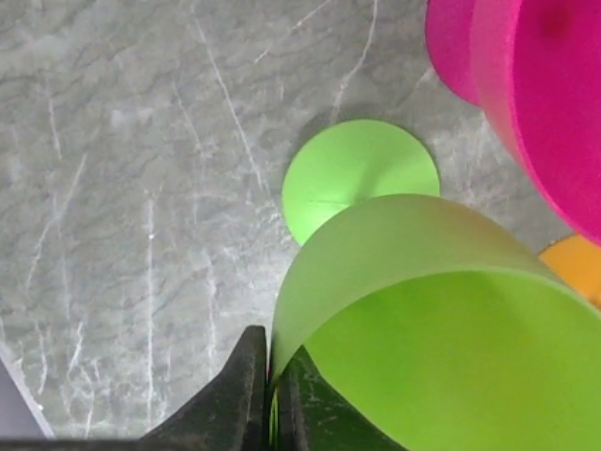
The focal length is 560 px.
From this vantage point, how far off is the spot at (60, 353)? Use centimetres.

It's about 33.3 centimetres away.

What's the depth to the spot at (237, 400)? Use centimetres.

It's 9.1 centimetres away.

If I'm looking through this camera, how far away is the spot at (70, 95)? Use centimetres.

The depth is 27.5 centimetres.

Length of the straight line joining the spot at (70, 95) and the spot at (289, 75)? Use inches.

Estimated: 4.3 inches.

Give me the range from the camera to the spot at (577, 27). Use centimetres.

The camera is 19.5 centimetres from the spot at (577, 27).

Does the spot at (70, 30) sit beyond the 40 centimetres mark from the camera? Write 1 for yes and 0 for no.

0

